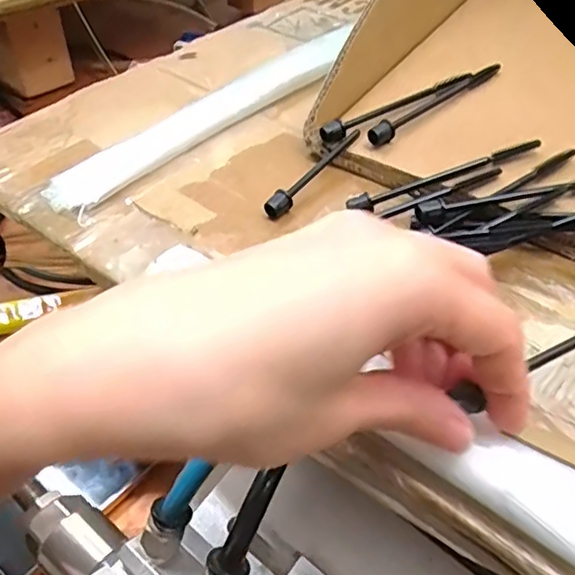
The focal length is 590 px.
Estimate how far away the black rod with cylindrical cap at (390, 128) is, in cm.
33.0
